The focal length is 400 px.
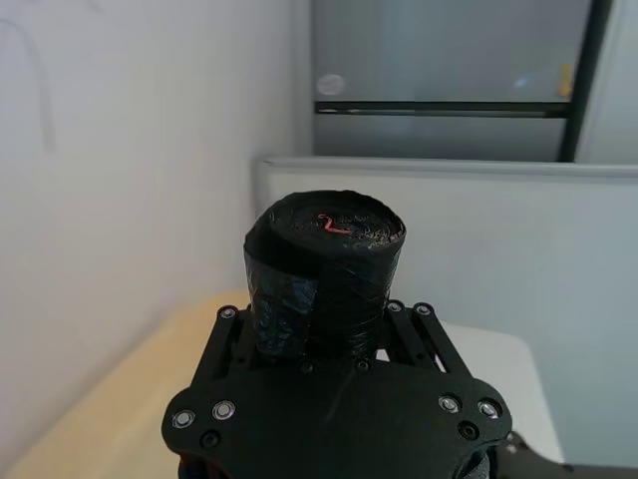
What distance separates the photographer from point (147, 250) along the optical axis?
0.50 metres

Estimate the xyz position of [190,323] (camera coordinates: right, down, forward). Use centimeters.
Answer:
(-17.7, 11.0, 54.1)

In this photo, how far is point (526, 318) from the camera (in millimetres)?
740

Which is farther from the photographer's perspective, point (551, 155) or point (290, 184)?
point (551, 155)

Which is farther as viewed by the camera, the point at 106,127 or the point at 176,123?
the point at 176,123

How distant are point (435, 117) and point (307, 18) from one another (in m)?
0.34

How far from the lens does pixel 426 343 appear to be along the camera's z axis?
14.1 centimetres

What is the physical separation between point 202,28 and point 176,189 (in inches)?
9.01

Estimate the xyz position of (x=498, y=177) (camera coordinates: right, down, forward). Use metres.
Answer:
(0.301, -0.112, 0.656)

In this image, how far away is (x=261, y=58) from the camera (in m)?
0.72

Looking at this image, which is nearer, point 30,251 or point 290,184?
point 30,251

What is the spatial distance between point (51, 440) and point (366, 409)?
0.37 m

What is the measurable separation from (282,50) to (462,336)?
0.64 metres

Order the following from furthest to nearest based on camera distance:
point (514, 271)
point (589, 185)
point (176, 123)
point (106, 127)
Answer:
point (514, 271)
point (589, 185)
point (176, 123)
point (106, 127)

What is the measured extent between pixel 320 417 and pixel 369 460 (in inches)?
0.62

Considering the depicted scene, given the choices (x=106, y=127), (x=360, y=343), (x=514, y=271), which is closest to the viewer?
(x=360, y=343)

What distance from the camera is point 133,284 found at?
1.587ft

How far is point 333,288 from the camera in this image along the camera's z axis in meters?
0.11

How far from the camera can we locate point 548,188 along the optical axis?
64.6 centimetres

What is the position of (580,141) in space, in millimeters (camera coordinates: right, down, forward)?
(526, -207, 784)

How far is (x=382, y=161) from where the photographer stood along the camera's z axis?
0.69 meters

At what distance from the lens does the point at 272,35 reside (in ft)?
2.45

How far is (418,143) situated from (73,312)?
73.8 centimetres
